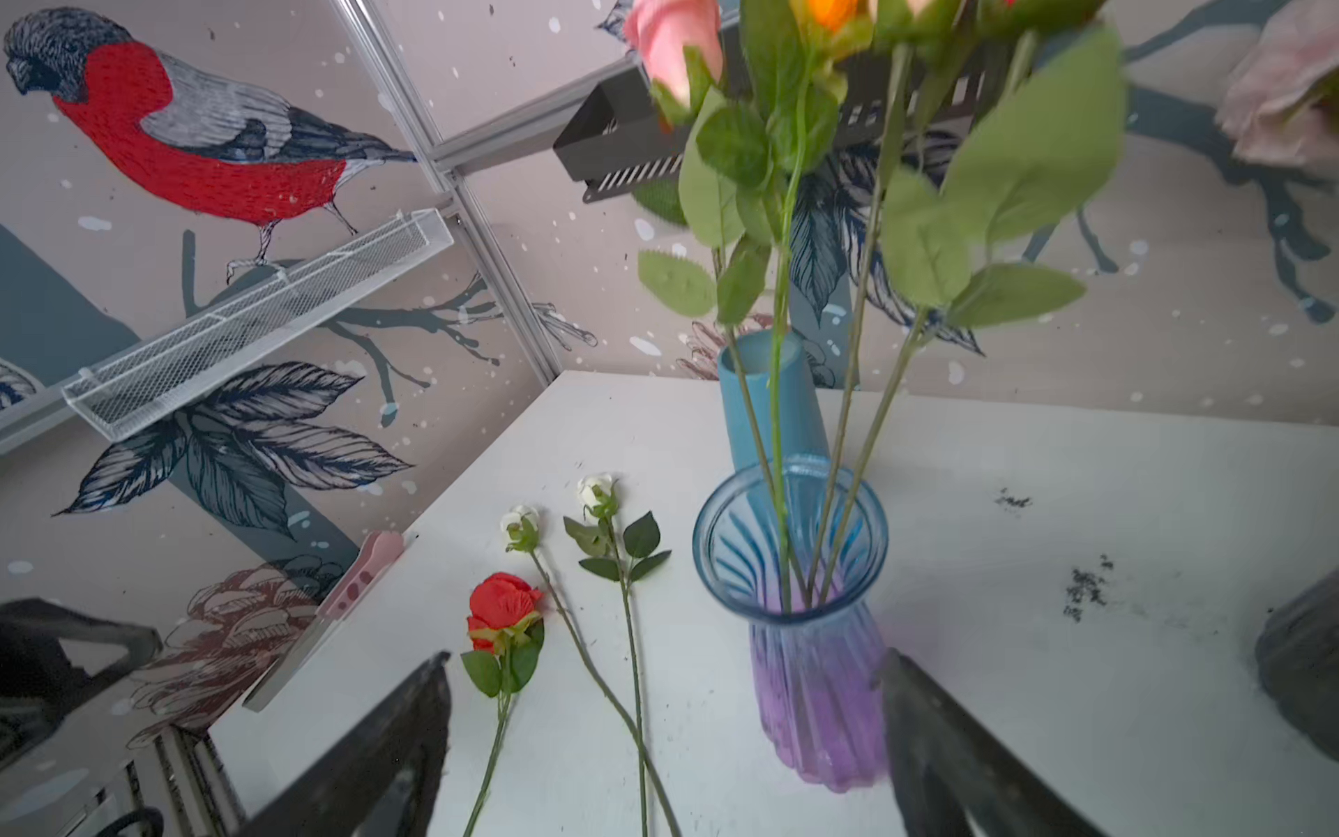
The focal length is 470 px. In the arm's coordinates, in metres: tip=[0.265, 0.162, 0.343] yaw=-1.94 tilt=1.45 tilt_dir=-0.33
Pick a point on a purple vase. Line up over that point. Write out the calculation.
Purple vase: pixel (817, 695)
Where the gripper would land: below the picture
Offset right in the picture ≈ 0.027 m
Offset up in the picture ≈ 0.098 m
Picture right, in the arm's axes = (cos(yaw), sin(yaw)) = (cos(-1.94), sin(-1.94)) = (-0.361, -0.933)
Picture up, in the arm's axes = (-sin(yaw), cos(yaw)) = (0.933, -0.361)
Move = offset right × picture right + offset up × picture up = 0.027 × (-0.361, -0.933) + 0.098 × (0.933, -0.361) = (0.082, -0.061) m
Goal = tip + move = (0.265, 0.162) + (0.082, -0.061) = (0.347, 0.101) m
Distance to move = √(0.082² + (-0.061)²) = 0.102 m
Lined up before the move (within 0.02 m)? 0.102 ≥ 0.02, so no
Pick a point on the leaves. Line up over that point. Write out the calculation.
Leaves: pixel (1037, 144)
Where the gripper would land: below the picture
Offset right in the picture ≈ 0.149 m
Offset up in the picture ≈ 0.136 m
Picture right, in the arm's axes = (cos(yaw), sin(yaw)) = (cos(-1.94), sin(-1.94)) = (-0.361, -0.933)
Picture up, in the arm's axes = (-sin(yaw), cos(yaw)) = (0.933, -0.361)
Move = offset right × picture right + offset up × picture up = 0.149 × (-0.361, -0.933) + 0.136 × (0.933, -0.361) = (0.073, -0.188) m
Goal = tip + move = (0.265, 0.162) + (0.073, -0.188) = (0.338, -0.026) m
Distance to move = √(0.073² + (-0.188)²) = 0.202 m
Lined up before the move (within 0.02 m)? 0.202 ≥ 0.02, so no
